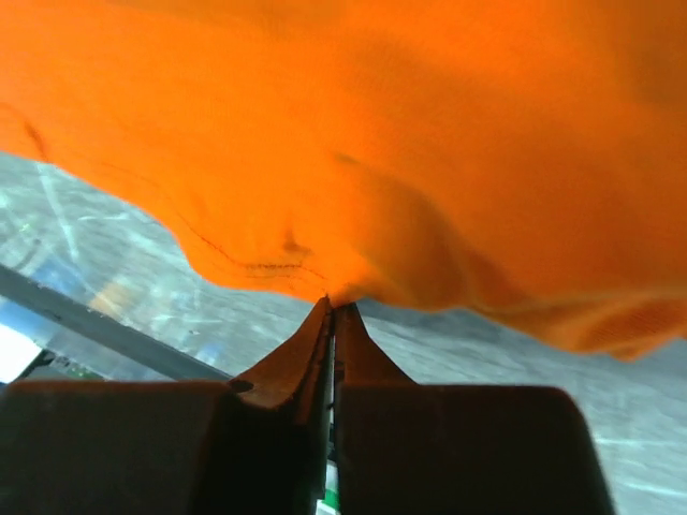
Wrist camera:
the point at (63, 265) to the point at (617, 238) straight line (metres): 0.309
depth of the point at (551, 203) (metres): 0.083
distance camera to the point at (15, 229) (metres): 0.254
range the point at (15, 229) to the point at (605, 310) (metres): 0.308
estimated 3D distance, the point at (309, 348) to the point at (654, 249) (metres): 0.073
estimated depth of the point at (605, 310) (metres): 0.096
